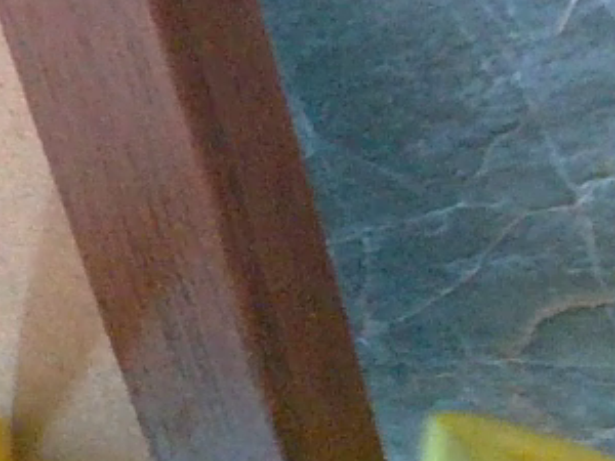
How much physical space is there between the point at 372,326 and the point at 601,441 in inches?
1.26

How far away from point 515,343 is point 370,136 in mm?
33

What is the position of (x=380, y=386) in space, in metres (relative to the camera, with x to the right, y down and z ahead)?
(0.010, 0.022, 0.119)

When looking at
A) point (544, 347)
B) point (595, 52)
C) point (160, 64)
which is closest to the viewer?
point (160, 64)

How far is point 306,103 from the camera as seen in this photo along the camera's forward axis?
3.97 inches

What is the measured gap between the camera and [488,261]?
103mm

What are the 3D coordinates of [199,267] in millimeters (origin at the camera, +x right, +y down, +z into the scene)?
(-10, 3, 70)

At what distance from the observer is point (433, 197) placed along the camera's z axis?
0.331 ft

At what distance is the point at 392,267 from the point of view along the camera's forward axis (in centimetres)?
10.8

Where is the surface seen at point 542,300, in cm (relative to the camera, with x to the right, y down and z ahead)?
(2.8, 0.8, 10.3)

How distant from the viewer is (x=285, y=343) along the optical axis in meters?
0.073

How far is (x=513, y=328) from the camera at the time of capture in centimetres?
10.6

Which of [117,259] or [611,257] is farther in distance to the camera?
[611,257]

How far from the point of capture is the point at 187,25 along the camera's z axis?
64mm

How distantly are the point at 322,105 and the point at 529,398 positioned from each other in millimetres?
47

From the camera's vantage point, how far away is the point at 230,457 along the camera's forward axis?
78 millimetres

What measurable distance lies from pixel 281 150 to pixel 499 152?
0.033 metres

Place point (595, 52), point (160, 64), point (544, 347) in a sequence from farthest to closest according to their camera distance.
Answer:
point (544, 347) > point (595, 52) > point (160, 64)

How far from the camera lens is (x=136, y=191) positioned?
7.1 centimetres

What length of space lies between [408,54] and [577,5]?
0.73 inches

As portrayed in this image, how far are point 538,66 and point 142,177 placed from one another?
4.5 centimetres

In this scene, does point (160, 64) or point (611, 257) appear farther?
point (611, 257)

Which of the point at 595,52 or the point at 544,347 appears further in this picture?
the point at 544,347
